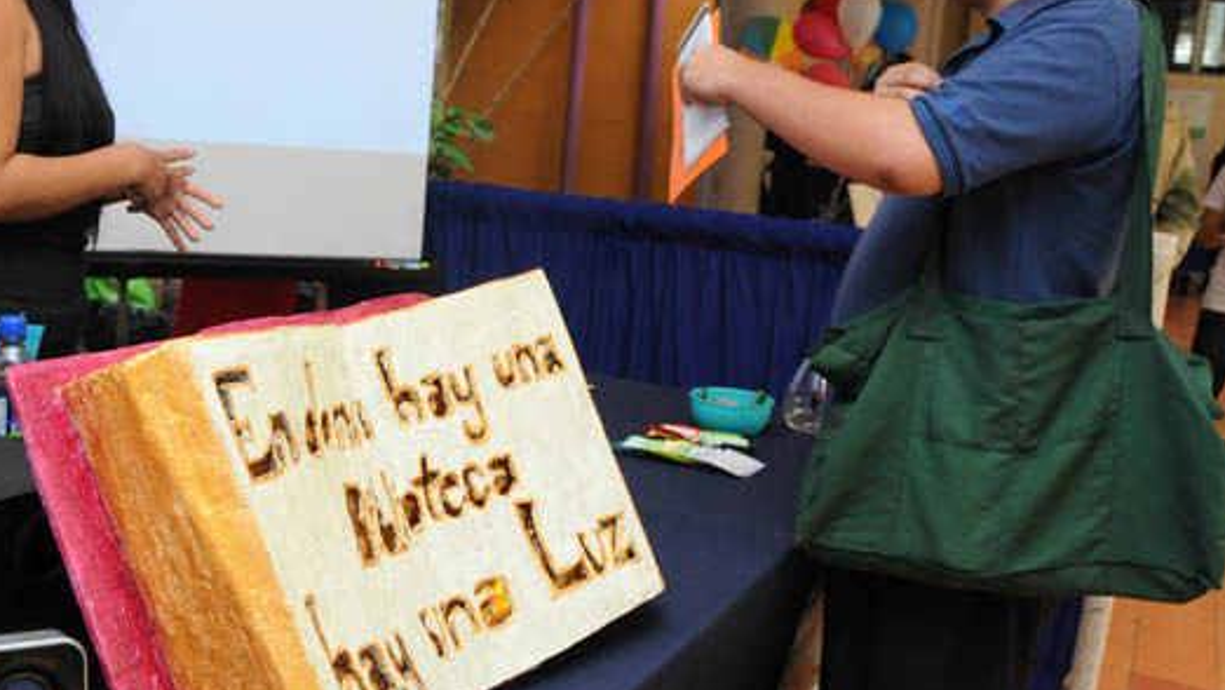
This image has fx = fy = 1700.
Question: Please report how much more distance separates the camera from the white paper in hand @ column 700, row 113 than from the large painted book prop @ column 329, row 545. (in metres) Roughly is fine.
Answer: ~0.5 meters

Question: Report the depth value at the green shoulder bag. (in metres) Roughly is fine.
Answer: ~1.7 meters

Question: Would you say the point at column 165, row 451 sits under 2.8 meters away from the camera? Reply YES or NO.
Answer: YES

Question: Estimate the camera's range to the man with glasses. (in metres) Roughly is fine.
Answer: ~1.7 meters

